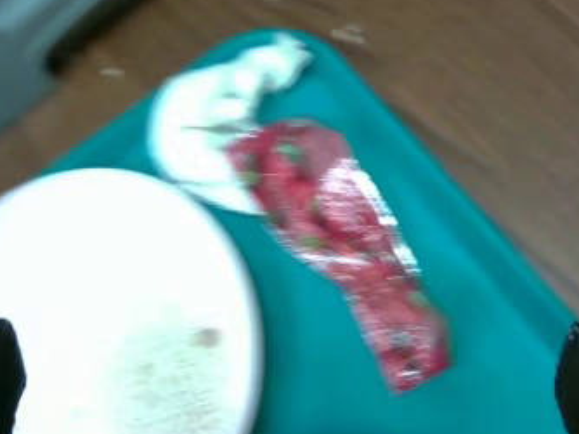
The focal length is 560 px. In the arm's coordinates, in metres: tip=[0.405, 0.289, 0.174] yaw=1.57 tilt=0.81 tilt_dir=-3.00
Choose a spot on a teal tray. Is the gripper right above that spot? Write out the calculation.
Teal tray: at (482, 414)
Going straight down, the gripper lands at: (343, 359)
Gap right in the picture ~ 0.060 m
Gap up in the picture ~ -0.023 m
Picture right, in the arm's axes = (cos(yaw), sin(yaw)) = (cos(1.57), sin(1.57)) = (0.001, 1.000)
Picture up, in the arm's axes = (-sin(yaw), cos(yaw)) = (-1.000, 0.001)
Move = gap right * picture right + gap up * picture up = 0.060 * (0.001, 1.000) + (-0.023) * (-1.000, 0.001) = (0.023, 0.060) m
Target = tip + move = (0.405, 0.289) + (0.023, 0.060) = (0.428, 0.349) m
Length of the move = sqrt(0.023**2 + 0.060**2) = 0.064 m
Lined up (within 0.02 m)? 0.064 >= 0.02, so no
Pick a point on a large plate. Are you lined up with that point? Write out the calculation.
Large plate: at (92, 257)
Going straight down, the gripper lands at: (343, 359)
Gap right in the picture ~ -0.130 m
Gap up in the picture ~ 0.049 m
Picture right, in the arm's axes = (cos(yaw), sin(yaw)) = (cos(1.57), sin(1.57)) = (0.001, 1.000)
Picture up, in the arm's axes = (-sin(yaw), cos(yaw)) = (-1.000, 0.001)
Move = gap right * picture right + gap up * picture up = -0.130 * (0.001, 1.000) + 0.049 * (-1.000, 0.001) = (-0.049, -0.130) m
Target = tip + move = (0.405, 0.289) + (-0.049, -0.130) = (0.356, 0.159) m
Length of the move = sqrt((-0.049)**2 + (-0.130)**2) = 0.139 m
Lined up (within 0.02 m)? 0.139 >= 0.02, so no
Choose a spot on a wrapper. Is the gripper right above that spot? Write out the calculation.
Wrapper: at (300, 172)
Going straight down, the gripper lands at: (343, 359)
Gap right in the picture ~ -0.016 m
Gap up in the picture ~ 0.082 m
Picture right, in the arm's axes = (cos(yaw), sin(yaw)) = (cos(1.57), sin(1.57)) = (0.001, 1.000)
Picture up, in the arm's axes = (-sin(yaw), cos(yaw)) = (-1.000, 0.001)
Move = gap right * picture right + gap up * picture up = -0.016 * (0.001, 1.000) + 0.082 * (-1.000, 0.001) = (-0.082, -0.016) m
Target = tip + move = (0.405, 0.289) + (-0.082, -0.016) = (0.323, 0.273) m
Length of the move = sqrt((-0.082)**2 + (-0.016)**2) = 0.084 m
Lined up (within 0.02 m)? 0.084 >= 0.02, so no
